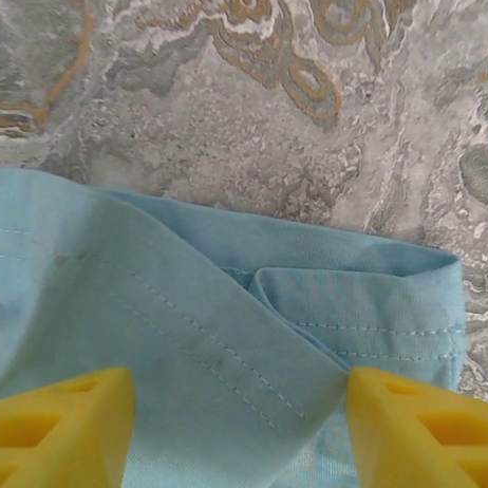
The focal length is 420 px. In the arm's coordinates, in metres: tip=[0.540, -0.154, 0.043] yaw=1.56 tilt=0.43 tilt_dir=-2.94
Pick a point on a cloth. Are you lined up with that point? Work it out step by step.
Cloth: at (241, 316)
Going straight down, the gripper lands at: (241, 380)
Error right in the picture ≈ 0.000 m
Error up in the picture ≈ 0.016 m
Picture right, in the arm's axes = (cos(yaw), sin(yaw)) = (cos(1.56), sin(1.56)) = (0.011, 1.000)
Picture up, in the arm's axes = (-sin(yaw), cos(yaw)) = (-1.000, 0.011)
Move = error right · picture right + error up · picture up = 0.000 · (0.011, 1.000) + 0.016 · (-1.000, 0.011) = (-0.016, 0.000) m
Target = tip + move = (0.540, -0.154) + (-0.016, 0.000) = (0.524, -0.154) m
Distance to move = √((-0.016)² + 0.000²) = 0.016 m
Lined up (within 0.02 m)? 0.016 < 0.02, so yes
